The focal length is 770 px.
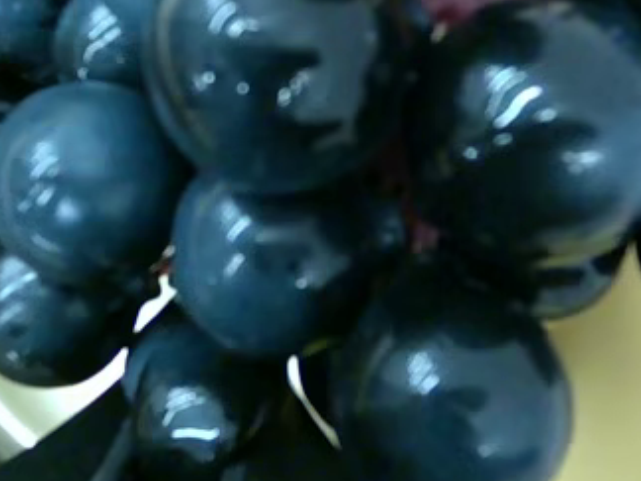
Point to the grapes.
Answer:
(277, 62)

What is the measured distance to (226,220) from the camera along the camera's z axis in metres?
0.071

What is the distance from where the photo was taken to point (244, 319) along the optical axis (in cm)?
7.3

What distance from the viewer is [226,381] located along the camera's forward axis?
8.8cm

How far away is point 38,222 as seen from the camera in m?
0.074

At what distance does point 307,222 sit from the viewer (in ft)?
0.233

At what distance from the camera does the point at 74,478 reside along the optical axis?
76 mm

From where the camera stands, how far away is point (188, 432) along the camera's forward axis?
85mm

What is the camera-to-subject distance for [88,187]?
0.073 m
